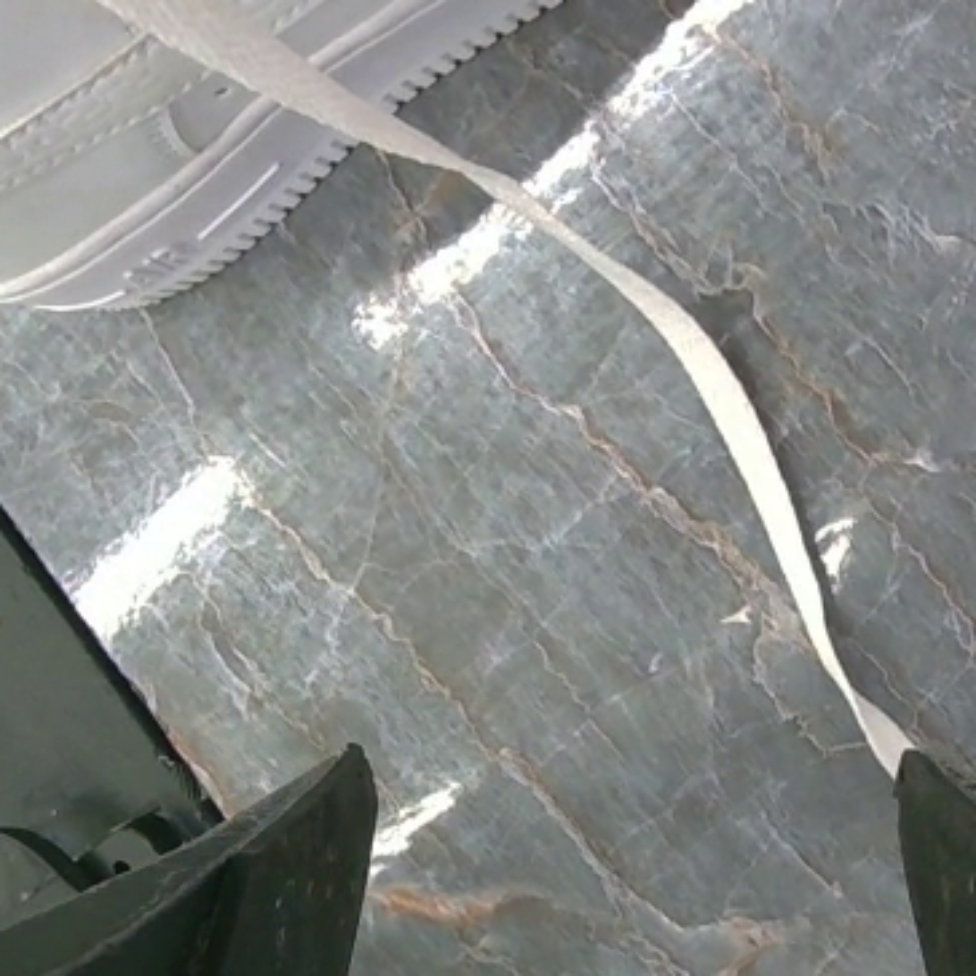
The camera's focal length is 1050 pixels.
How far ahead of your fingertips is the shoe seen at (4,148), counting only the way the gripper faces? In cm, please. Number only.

7.1

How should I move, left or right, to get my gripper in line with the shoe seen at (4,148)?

left

